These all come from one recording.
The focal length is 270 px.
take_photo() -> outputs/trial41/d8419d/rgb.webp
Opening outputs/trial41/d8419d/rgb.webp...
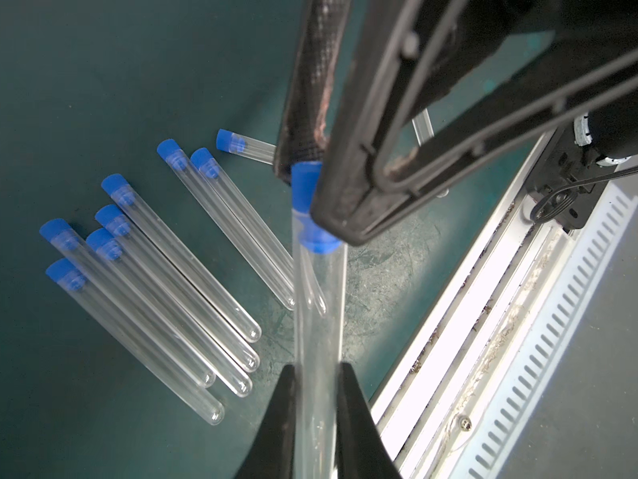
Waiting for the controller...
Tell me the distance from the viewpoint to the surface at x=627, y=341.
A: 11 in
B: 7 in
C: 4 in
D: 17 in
A
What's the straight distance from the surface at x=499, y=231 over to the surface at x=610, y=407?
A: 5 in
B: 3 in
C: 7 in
C
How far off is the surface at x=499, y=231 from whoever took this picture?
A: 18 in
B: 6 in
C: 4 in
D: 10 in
D
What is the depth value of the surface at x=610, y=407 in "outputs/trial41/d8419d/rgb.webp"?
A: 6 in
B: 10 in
B
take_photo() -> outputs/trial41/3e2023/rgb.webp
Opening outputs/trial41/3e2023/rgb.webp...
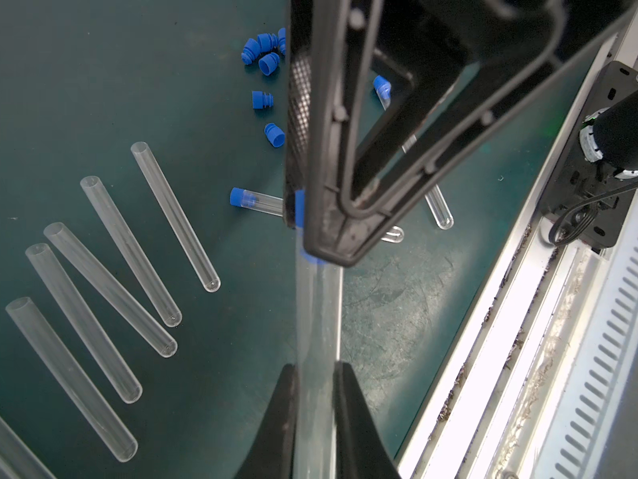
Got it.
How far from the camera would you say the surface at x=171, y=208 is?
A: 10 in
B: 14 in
A
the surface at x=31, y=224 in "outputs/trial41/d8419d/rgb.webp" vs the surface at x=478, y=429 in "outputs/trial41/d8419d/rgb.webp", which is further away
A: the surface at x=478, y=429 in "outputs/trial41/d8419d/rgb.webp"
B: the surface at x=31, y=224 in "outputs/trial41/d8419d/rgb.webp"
A
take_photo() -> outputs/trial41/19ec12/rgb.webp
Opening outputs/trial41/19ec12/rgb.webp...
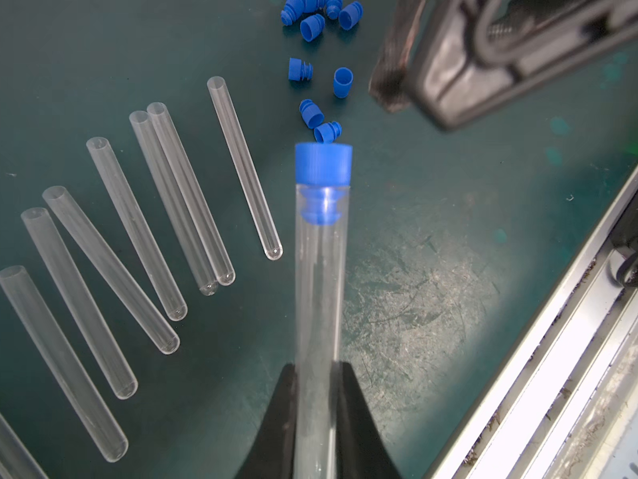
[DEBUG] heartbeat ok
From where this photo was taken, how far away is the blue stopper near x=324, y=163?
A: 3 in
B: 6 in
A
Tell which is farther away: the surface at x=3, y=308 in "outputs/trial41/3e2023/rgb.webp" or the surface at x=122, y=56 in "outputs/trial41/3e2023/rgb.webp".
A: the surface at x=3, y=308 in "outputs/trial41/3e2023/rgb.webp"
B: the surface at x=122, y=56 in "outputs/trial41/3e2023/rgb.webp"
B
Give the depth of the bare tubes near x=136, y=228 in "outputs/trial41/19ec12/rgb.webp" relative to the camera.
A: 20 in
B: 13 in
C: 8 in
C
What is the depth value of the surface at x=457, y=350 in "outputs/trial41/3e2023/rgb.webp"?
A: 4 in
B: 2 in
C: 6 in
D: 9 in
D
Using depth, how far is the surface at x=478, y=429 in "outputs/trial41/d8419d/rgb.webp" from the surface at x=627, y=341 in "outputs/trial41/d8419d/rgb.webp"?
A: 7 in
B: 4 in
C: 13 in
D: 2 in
A
